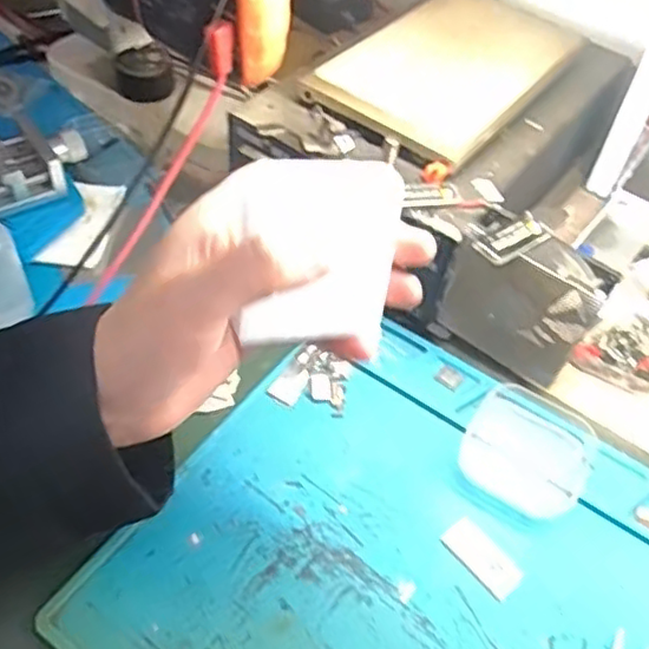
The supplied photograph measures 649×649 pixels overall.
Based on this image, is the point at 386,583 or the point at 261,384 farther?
the point at 261,384

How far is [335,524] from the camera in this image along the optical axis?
0.353 m

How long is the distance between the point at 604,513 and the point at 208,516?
20.2 cm

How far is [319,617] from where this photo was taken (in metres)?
0.323

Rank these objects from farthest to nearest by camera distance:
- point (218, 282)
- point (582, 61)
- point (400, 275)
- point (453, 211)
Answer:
1. point (582, 61)
2. point (453, 211)
3. point (400, 275)
4. point (218, 282)

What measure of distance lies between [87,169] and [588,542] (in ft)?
1.351

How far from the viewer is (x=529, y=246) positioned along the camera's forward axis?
0.362 meters

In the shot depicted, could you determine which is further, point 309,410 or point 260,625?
point 309,410

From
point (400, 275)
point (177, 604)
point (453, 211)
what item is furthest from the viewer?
point (453, 211)

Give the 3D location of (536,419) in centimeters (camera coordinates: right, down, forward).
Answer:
(11.8, 5.3, 38.8)

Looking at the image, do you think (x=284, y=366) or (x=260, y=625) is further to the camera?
(x=284, y=366)

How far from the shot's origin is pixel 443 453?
0.381m

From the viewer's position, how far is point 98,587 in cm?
32.5

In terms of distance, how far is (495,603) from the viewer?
0.334 metres

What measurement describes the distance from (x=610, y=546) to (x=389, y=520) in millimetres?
111

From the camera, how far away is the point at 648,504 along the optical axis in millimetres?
369

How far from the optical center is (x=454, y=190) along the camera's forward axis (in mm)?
389

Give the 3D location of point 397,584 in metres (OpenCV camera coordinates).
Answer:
(0.035, 0.125, 0.336)

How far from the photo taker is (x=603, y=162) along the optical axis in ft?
1.691

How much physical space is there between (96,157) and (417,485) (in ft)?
1.105

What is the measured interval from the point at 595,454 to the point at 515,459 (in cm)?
4.7

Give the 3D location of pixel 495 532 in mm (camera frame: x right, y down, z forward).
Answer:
(86, 106, 353)

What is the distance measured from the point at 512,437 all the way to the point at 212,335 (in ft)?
0.651
